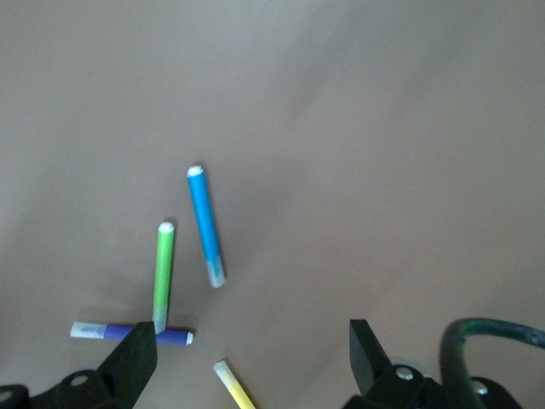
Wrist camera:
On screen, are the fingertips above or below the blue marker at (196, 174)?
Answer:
Below
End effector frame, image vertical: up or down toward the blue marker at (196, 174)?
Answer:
Up
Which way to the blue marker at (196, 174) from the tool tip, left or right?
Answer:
Left
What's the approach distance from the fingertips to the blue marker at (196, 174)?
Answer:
Around 16.1 centimeters
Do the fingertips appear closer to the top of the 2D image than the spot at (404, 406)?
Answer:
Yes
